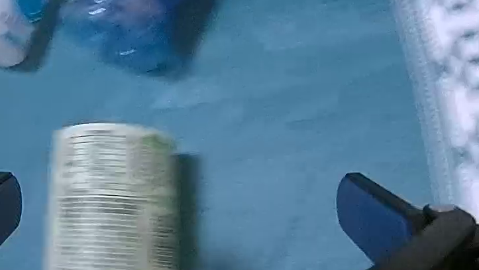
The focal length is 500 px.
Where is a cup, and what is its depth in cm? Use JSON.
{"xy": [114, 210], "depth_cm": 21.2}
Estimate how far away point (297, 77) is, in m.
0.266
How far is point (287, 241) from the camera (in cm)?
23.3
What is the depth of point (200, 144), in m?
0.271
